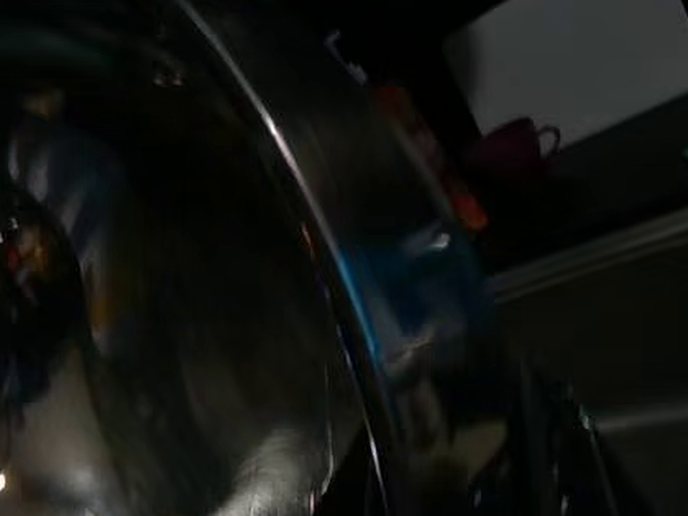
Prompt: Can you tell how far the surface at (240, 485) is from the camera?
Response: Depth: 14.1 centimetres.

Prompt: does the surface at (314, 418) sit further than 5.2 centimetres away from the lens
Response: Yep

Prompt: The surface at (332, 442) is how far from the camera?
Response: It's 11.8 centimetres away.

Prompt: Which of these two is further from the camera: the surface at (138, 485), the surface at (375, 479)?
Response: Looks like the surface at (138, 485).

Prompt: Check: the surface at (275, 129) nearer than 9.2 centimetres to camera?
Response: Yep

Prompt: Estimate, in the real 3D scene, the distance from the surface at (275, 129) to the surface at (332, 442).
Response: ~6.9 centimetres

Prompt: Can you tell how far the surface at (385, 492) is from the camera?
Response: The depth is 7.1 centimetres.

